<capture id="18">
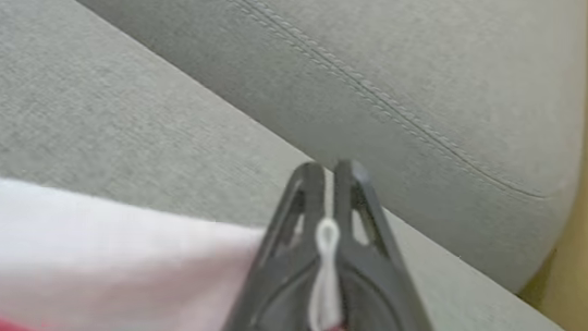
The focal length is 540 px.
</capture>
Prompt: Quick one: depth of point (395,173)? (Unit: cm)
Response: Approx. 33.5cm.

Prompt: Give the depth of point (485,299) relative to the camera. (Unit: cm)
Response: Approx. 23.2cm.

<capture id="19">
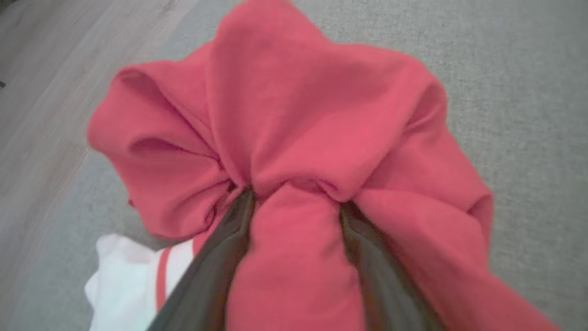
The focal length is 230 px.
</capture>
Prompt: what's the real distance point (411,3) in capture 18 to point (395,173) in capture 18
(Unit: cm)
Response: Approx. 11.9cm.

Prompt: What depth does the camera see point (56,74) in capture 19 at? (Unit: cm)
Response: Approx. 74.9cm.

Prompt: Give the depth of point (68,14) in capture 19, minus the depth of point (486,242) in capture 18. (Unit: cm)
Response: 50.4cm.

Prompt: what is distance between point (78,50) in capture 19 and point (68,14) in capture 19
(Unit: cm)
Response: Approx. 26.8cm.

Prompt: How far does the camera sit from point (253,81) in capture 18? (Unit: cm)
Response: Approx. 33.1cm.

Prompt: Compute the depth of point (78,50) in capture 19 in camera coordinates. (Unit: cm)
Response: Approx. 77.1cm.

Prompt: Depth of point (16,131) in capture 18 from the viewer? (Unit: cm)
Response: Approx. 16.7cm.

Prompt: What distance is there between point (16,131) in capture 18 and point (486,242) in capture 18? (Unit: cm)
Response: Approx. 28.5cm.

